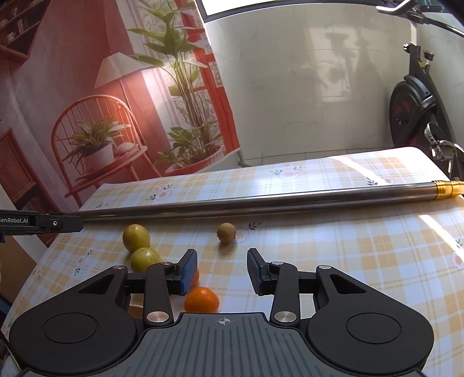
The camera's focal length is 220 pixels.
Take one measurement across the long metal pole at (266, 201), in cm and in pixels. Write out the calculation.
Physical size ≈ 2.6 cm
Edges: (266, 195), (268, 213)
Size in pixels = √((268 − 266)² + (213 − 195)²) = 18 px
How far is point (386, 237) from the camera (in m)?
0.220
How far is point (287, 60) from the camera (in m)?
1.004
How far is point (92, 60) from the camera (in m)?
0.645
